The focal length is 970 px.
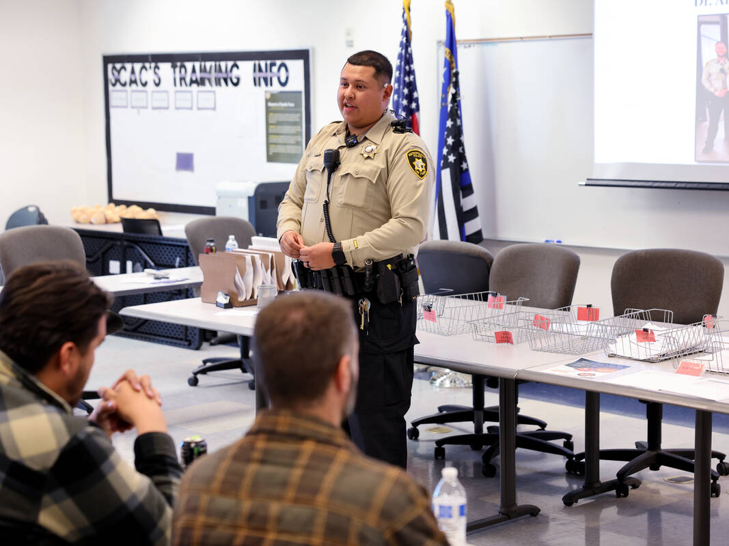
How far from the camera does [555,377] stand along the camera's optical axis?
121 inches

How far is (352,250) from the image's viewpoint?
3.29 m

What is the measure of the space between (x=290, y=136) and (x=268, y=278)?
2.97 meters

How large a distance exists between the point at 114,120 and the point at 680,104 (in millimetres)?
5052

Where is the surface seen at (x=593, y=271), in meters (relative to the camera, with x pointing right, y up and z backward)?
(1.36, 0.01, -5.78)

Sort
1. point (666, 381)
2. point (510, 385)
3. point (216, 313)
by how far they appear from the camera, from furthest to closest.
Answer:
point (216, 313)
point (510, 385)
point (666, 381)

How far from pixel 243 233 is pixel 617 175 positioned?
2.26 meters

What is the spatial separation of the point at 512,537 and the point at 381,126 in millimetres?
1575

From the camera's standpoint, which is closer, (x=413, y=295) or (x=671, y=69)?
(x=413, y=295)

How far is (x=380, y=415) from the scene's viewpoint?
3361 millimetres

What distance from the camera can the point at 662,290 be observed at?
4272 millimetres

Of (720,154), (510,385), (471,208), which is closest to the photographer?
(510,385)

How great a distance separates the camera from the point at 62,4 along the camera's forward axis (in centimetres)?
843

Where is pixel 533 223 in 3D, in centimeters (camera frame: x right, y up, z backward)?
(105, 31, -601)

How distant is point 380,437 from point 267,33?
4.63m

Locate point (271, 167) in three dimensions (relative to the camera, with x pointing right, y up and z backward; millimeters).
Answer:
(-704, 800, -7369)

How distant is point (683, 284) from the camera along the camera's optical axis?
422cm

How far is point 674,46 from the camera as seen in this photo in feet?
17.3

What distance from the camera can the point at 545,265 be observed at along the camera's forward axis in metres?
4.60

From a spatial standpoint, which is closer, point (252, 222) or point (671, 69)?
point (671, 69)

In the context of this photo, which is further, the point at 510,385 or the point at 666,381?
the point at 510,385

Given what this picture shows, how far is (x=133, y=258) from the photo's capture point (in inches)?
289

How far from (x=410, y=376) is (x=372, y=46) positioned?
3.77 meters
